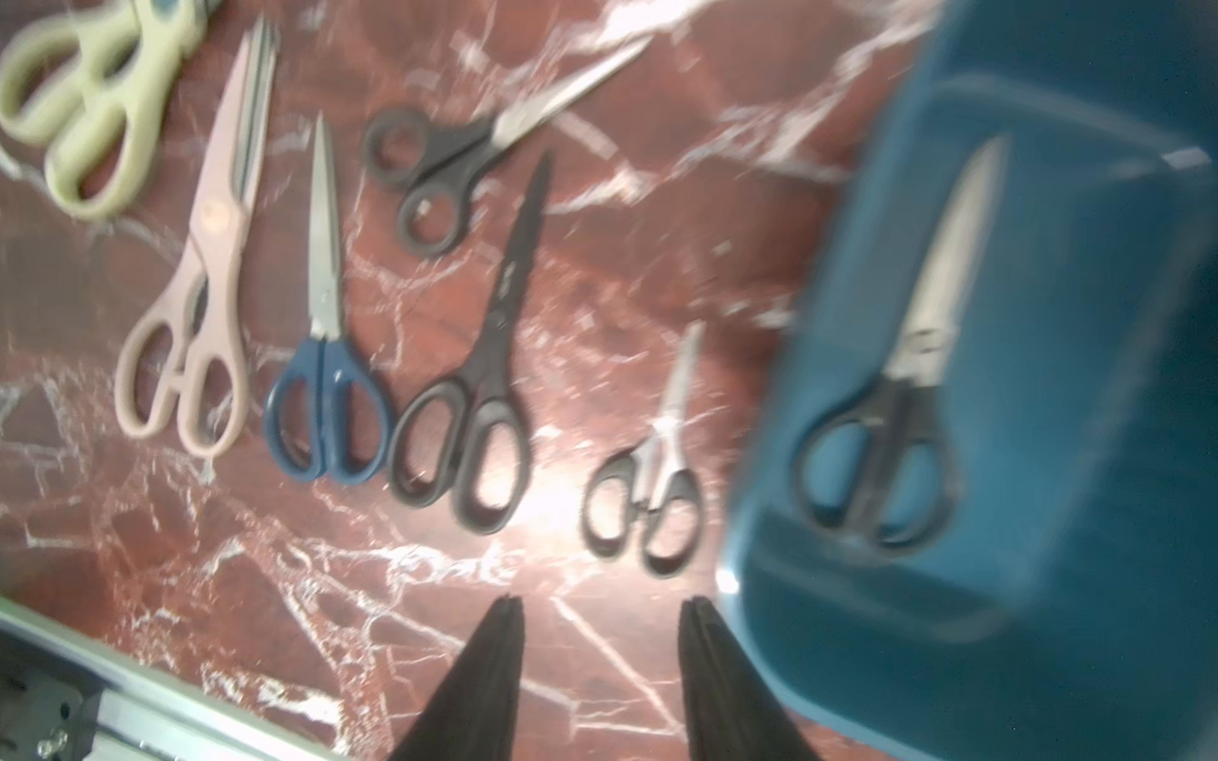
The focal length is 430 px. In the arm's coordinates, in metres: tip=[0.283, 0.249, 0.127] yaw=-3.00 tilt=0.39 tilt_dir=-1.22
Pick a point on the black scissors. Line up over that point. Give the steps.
Black scissors: pixel (476, 392)
Where the gripper would land: (621, 465)
Error right in the picture ~ -0.074 m
Error up in the picture ~ 0.033 m
Picture right, in the arm's axes = (cos(yaw), sin(yaw)) = (cos(-3.00), sin(-3.00)) = (-0.990, -0.141)
Picture up, in the arm's axes = (-sin(yaw), cos(yaw)) = (0.141, -0.990)
Move = error right * picture right + error up * picture up = -0.074 * (-0.990, -0.141) + 0.033 * (0.141, -0.990) = (0.078, -0.022) m
New position = tip + move = (0.283, 0.249) + (0.078, -0.022) = (0.361, 0.227) m
Distance to move = sqrt(0.078**2 + (-0.022)**2) = 0.081 m
Lined up before moving (within 0.02 m)? 0.081 >= 0.02, so no
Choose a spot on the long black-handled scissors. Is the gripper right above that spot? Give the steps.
Long black-handled scissors: pixel (894, 410)
Where the gripper would land: (621, 465)
Error right in the picture ~ 0.119 m
Error up in the picture ~ 0.031 m
Picture right, in the arm's axes = (cos(yaw), sin(yaw)) = (cos(-3.00), sin(-3.00)) = (-0.990, -0.141)
Picture up, in the arm's axes = (-sin(yaw), cos(yaw)) = (0.141, -0.990)
Move = error right * picture right + error up * picture up = 0.119 * (-0.990, -0.141) + 0.031 * (0.141, -0.990) = (-0.113, -0.047) m
New position = tip + move = (0.283, 0.249) + (-0.113, -0.047) = (0.170, 0.202) m
Distance to move = sqrt((-0.113)**2 + (-0.047)**2) = 0.122 m
Lined up (within 0.02 m)? 0.122 >= 0.02, so no
